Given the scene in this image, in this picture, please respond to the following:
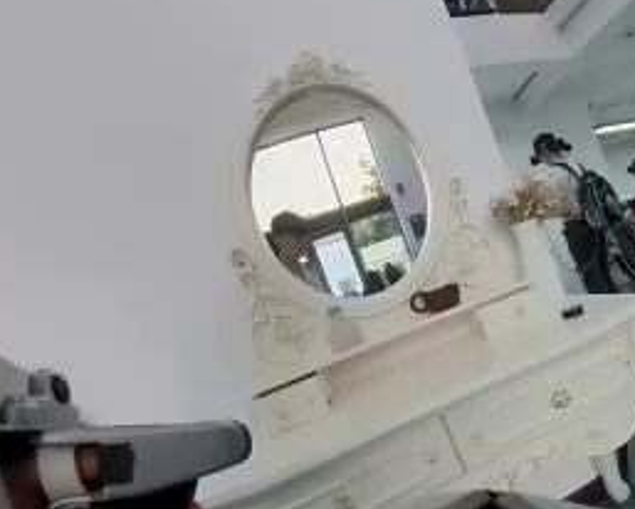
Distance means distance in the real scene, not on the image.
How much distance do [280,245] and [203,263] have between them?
7.63 inches

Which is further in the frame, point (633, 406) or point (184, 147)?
point (184, 147)

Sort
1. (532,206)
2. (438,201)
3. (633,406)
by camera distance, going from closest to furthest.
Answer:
(633,406) < (532,206) < (438,201)

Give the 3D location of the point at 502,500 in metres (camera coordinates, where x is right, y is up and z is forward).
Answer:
(0.044, -0.067, 0.078)

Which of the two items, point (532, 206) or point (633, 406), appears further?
point (532, 206)

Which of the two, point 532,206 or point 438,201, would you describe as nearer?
point 532,206

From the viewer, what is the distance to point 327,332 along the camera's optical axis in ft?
2.99

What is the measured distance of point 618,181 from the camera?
3651 millimetres

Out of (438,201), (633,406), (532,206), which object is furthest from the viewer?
(438,201)

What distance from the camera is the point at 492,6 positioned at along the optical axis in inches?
110.37

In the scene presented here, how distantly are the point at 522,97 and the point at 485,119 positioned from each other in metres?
3.48

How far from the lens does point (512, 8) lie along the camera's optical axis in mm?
2801

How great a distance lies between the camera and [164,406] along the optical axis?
0.95 m

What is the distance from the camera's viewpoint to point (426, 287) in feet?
3.08

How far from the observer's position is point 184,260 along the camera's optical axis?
1006 millimetres

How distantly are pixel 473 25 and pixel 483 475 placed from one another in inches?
127.27

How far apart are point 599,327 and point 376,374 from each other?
21.32 inches

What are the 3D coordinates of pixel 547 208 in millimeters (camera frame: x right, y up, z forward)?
(574, 139, 843)

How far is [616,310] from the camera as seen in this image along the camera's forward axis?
53.9 centimetres

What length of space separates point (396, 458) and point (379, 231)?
2.056 ft

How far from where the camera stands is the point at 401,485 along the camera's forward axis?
0.54 metres

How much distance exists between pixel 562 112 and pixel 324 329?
441.7 cm

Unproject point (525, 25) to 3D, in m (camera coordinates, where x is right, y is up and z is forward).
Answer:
(1.520, 2.025, 2.635)
